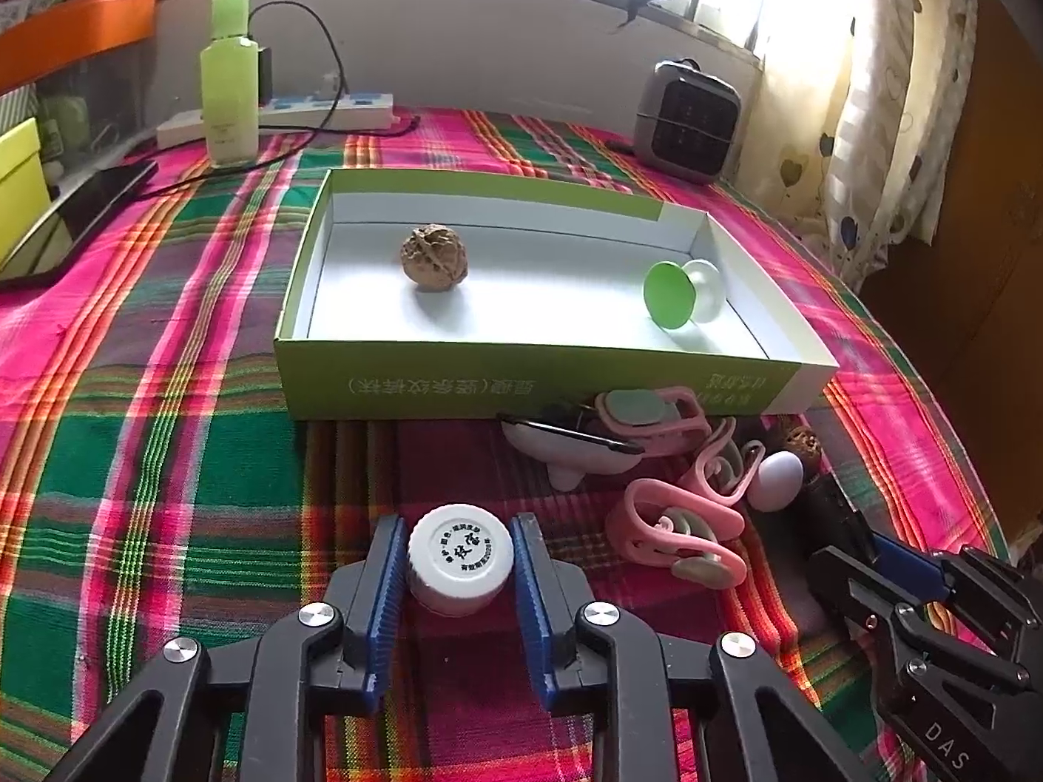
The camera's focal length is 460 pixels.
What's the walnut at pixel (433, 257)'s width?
Approx. 2.8 centimeters.

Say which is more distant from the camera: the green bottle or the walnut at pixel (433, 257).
The green bottle.

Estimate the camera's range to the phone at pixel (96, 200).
Approx. 23.4 centimeters.

